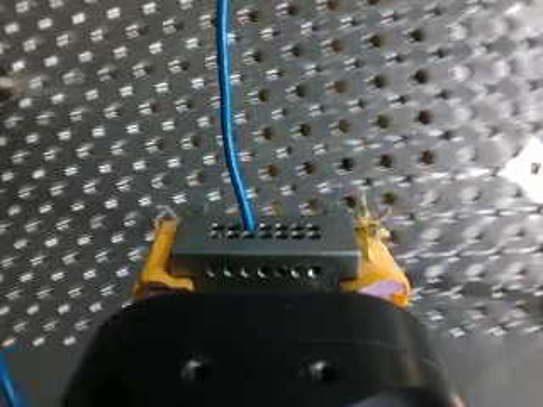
Please report the distance between the lens and the connector at pixel (x=262, y=253). Answer: Approximately 11.1cm.
Compare the spot at pixel (x=538, y=102) with the spot at pixel (x=292, y=262): which one is closer to the camera? Answer: The spot at pixel (x=292, y=262).
In this picture, how far from the camera is the spot at pixel (x=421, y=202)? Answer: Approximately 26.4cm.
Give me the depth of the spot at pixel (x=31, y=250). Answer: Approximately 30.0cm.
